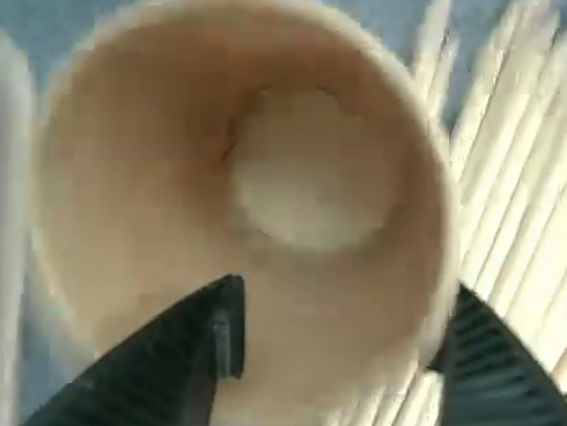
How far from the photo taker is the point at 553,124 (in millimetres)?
188

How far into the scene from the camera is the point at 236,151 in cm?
19.1

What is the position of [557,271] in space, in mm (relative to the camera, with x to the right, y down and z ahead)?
(84, 18, 194)

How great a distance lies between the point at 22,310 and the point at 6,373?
0.019m

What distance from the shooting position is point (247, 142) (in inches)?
7.51

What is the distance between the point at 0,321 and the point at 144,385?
0.351 feet

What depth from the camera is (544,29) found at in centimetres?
18.9

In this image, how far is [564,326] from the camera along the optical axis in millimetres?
198

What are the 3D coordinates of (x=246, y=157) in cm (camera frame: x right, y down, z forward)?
(-1.2, -1.7, 19.2)

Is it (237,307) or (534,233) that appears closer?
(237,307)

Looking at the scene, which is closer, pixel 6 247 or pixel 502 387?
pixel 502 387

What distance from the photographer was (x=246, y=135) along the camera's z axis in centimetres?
19.1

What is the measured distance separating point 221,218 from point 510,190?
87 millimetres

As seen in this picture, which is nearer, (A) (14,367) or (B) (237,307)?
(B) (237,307)

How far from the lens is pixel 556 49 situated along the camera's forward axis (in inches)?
7.47

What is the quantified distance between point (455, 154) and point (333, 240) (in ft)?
0.149

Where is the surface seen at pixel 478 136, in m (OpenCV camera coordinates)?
(0.059, -0.023, 0.187)

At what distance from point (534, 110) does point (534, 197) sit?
2.6 cm

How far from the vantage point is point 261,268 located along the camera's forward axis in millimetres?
178

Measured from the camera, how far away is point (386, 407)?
19.6 centimetres

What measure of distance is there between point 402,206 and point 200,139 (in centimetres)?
6.4
